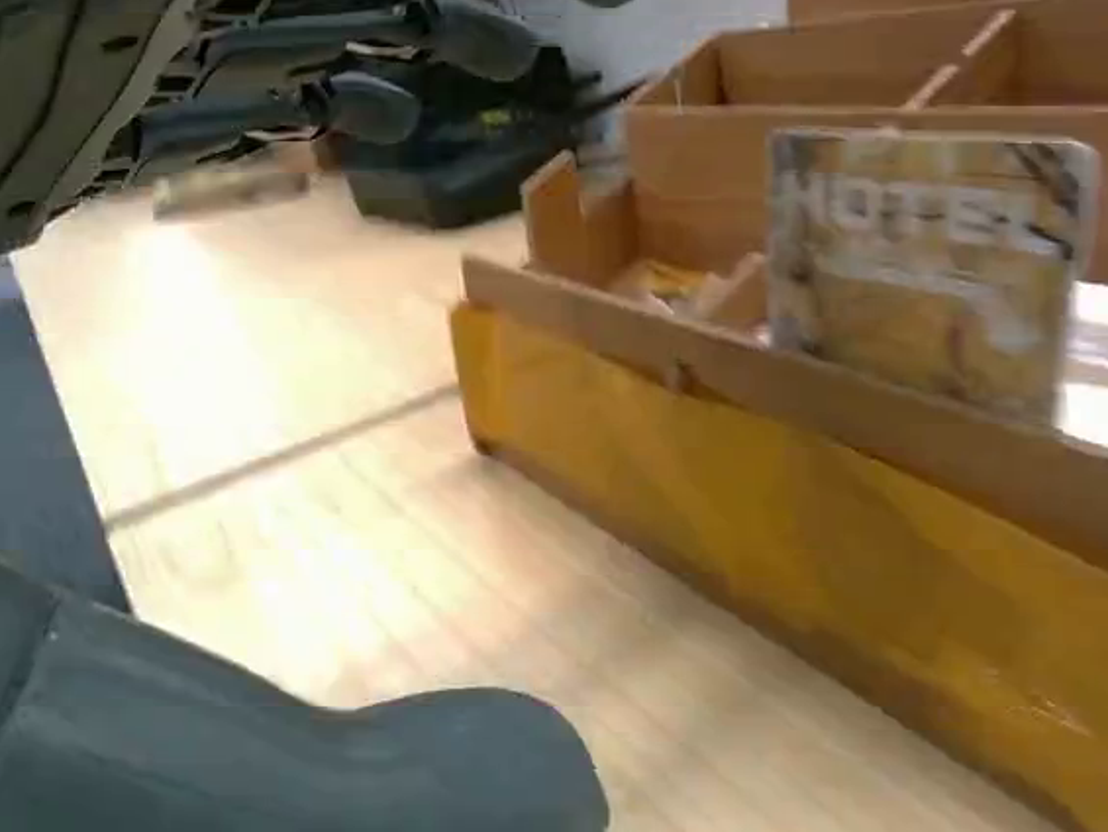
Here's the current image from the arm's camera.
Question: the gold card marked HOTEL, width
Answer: 5.2 centimeters

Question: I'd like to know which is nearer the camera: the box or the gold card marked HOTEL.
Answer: The gold card marked HOTEL

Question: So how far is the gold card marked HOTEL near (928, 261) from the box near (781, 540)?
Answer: 7.0 centimeters

